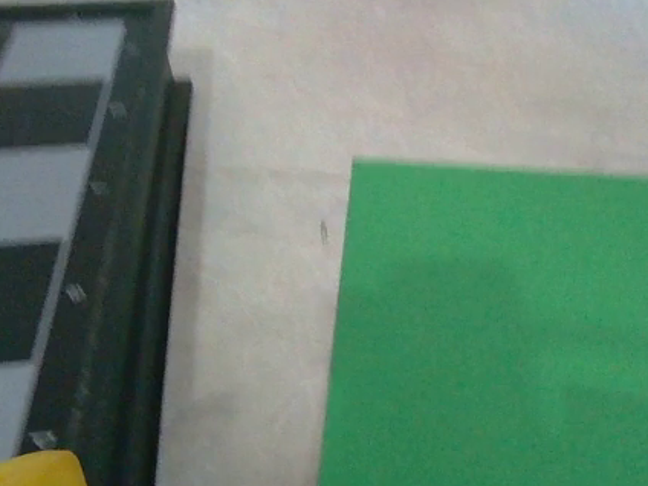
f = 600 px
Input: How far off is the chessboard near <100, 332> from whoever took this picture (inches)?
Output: About 6.1 inches.
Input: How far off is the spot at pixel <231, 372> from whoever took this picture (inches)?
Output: About 7.3 inches.
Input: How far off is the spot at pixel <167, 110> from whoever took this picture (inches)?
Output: About 10.1 inches.
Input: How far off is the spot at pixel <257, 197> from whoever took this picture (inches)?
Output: About 9.5 inches.
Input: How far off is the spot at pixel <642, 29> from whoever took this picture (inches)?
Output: About 13.2 inches.
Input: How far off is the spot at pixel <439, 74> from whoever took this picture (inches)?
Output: About 12.0 inches.
